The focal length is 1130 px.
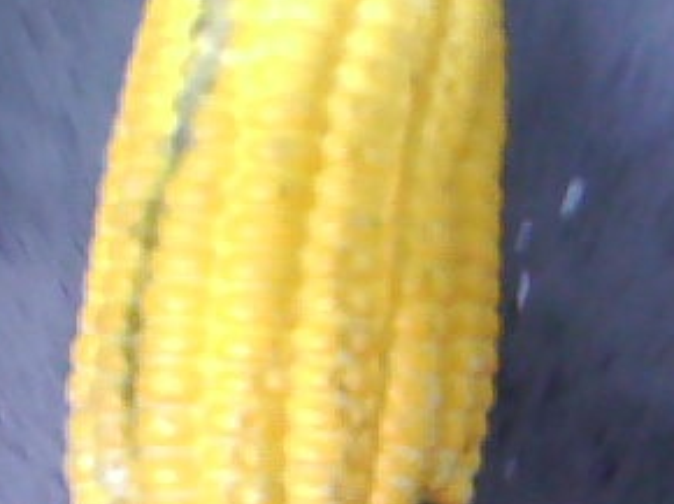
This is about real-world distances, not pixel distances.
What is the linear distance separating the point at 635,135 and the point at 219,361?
0.437 ft

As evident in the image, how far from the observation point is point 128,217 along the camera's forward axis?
0.111 m

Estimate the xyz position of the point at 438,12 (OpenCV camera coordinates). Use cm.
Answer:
(1.0, -2.4, 11.5)

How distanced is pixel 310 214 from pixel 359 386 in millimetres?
17

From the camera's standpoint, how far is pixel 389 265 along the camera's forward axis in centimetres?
10.8

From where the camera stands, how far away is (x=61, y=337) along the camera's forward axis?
0.202m

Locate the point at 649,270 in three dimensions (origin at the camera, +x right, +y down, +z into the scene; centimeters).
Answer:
(5.6, 0.3, 21.0)

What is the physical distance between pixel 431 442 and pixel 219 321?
23 millimetres

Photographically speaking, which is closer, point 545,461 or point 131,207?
point 131,207

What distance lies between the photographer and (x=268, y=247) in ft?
0.345

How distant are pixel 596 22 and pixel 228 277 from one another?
0.136m

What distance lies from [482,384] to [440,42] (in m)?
0.034

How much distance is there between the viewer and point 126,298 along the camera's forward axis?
4.28 inches

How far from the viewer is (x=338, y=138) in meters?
0.108

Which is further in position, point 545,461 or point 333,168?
point 545,461

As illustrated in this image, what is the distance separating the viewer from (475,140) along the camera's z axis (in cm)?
11.8

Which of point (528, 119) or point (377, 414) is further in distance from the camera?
point (528, 119)

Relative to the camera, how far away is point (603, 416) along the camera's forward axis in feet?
0.671

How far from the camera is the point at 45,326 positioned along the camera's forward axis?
0.664 feet

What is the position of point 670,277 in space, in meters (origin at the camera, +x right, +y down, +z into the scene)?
(0.059, 0.005, 0.210)

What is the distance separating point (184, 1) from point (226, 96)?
1.3 cm
